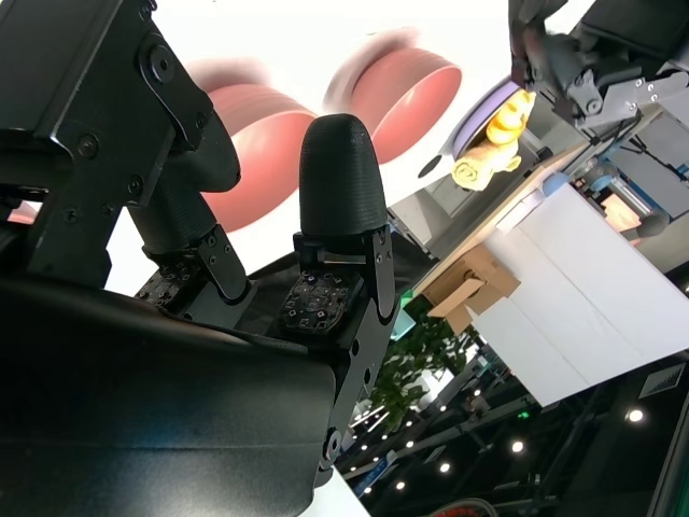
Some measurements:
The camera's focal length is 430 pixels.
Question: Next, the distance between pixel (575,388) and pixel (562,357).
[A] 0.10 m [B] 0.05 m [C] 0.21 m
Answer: C

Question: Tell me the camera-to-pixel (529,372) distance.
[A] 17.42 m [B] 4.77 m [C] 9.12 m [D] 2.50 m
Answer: D

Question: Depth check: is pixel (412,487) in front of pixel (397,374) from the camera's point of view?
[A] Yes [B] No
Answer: B

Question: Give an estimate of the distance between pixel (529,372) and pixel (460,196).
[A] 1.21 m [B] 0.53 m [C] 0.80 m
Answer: A

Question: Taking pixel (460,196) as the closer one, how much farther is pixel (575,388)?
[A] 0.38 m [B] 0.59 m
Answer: A

